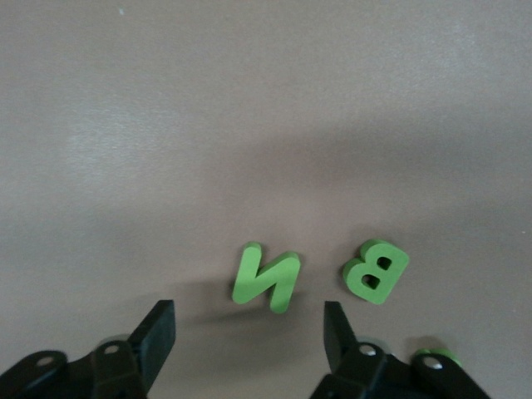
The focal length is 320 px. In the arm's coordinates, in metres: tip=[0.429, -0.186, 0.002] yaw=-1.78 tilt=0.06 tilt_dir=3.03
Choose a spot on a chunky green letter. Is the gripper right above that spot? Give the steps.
Chunky green letter: at (278, 274)
Going straight down, the gripper lands at: (249, 312)
Gap right in the image ≈ 0.015 m
Gap up in the image ≈ 0.024 m
Image right, in the arm's axes = (cos(yaw), sin(yaw)) = (cos(-1.78), sin(-1.78)) = (-0.208, -0.978)
Image up, in the arm's axes = (-sin(yaw), cos(yaw)) = (0.978, -0.208)
Move = gap right * image right + gap up * image up = 0.015 * (-0.208, -0.978) + 0.024 * (0.978, -0.208) = (0.020, -0.020) m
Goal = tip + move = (0.429, -0.186) + (0.020, -0.020) = (0.449, -0.206) m
Distance to move = sqrt(0.020^2 + (-0.020)^2) = 0.028 m
Lined up (within 0.02 m)? 0.028 >= 0.02, so no
